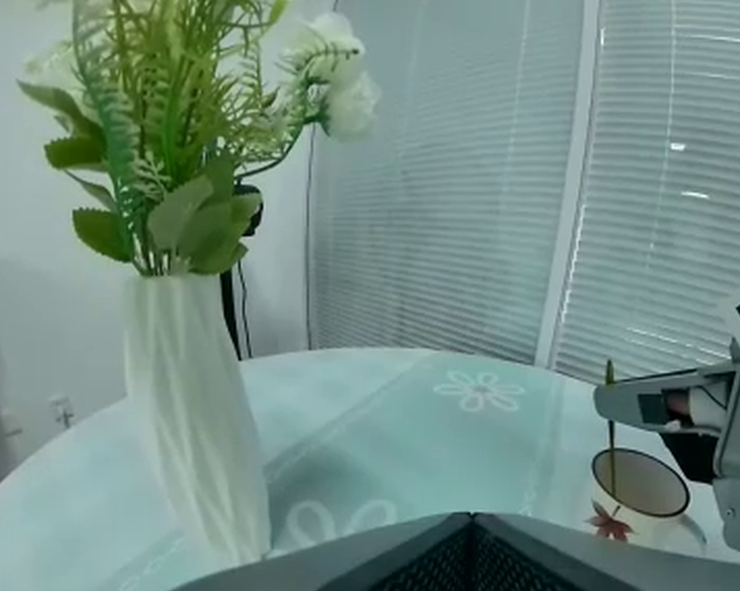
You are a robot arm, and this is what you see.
Query: How far is the point at (247, 448) from me, looking through this camera? I need it in metres. A rough figure will do.
Result: 0.21 m
Query: the depth at the point at (340, 272)? I need it in metres. A rough figure will do.
Result: 1.26 m
Query: I'd like the distance from the camera to the point at (488, 490). I need it in metres. A rough figure will do.
Result: 0.26 m
Query: I'd like the distance from the camera to the point at (515, 266). I need it in metres. A rough figure will do.
Result: 0.67 m
Query: Guess how far the point at (399, 507) is from the lens. I need it in metres. A rough figure will do.
Result: 0.25 m
